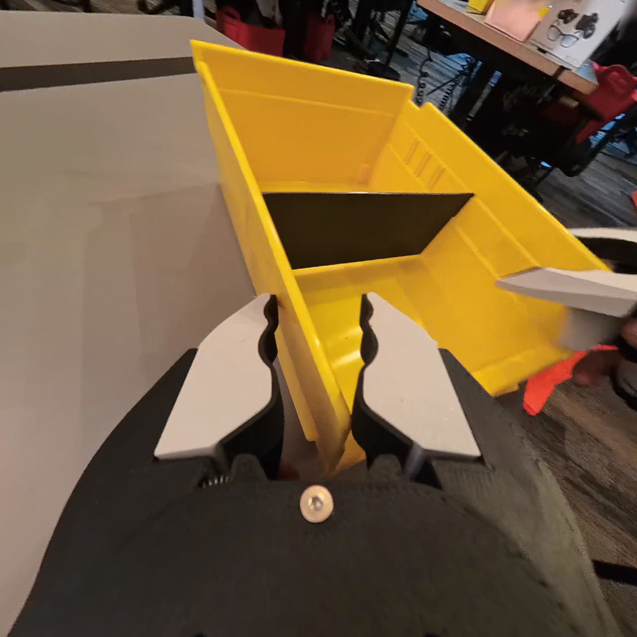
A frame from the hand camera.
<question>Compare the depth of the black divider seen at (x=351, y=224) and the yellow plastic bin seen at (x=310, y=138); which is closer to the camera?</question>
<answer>Between the black divider seen at (x=351, y=224) and the yellow plastic bin seen at (x=310, y=138), the one that comes first in depth is the black divider.</answer>
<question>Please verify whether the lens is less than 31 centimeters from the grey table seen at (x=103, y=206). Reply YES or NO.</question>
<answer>YES</answer>
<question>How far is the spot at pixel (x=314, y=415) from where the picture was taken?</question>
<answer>Measured from the camera, the spot at pixel (x=314, y=415) is 12.5 centimeters away.</answer>
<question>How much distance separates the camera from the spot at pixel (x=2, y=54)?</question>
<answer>From the viewpoint of this photo, the spot at pixel (x=2, y=54) is 29.5 centimeters away.</answer>
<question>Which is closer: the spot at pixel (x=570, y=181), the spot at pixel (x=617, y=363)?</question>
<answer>Weighing the spot at pixel (x=570, y=181) against the spot at pixel (x=617, y=363) for camera distance, the nearer is the spot at pixel (x=617, y=363).</answer>
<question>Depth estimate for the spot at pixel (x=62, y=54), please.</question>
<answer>The camera depth at the spot at pixel (x=62, y=54) is 32.6 centimeters.</answer>
